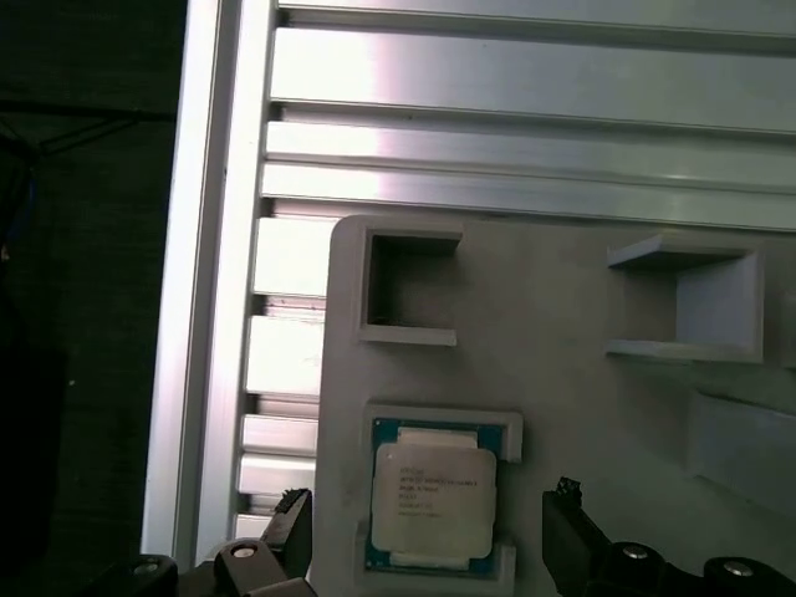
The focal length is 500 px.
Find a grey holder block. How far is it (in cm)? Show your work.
Position in the image: (717, 280)
Edge pixels: (683, 360), (687, 239)
Apparent span = √((687 - 683)² + (360 - 239)²) = 121 px
Real span ≈ 3.7 cm
Depth = focal length · real span / apparent span = 500 · 3.7 / 121 = 15.3 cm
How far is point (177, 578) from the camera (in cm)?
9.7
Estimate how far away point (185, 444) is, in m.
0.197
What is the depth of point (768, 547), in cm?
18.5
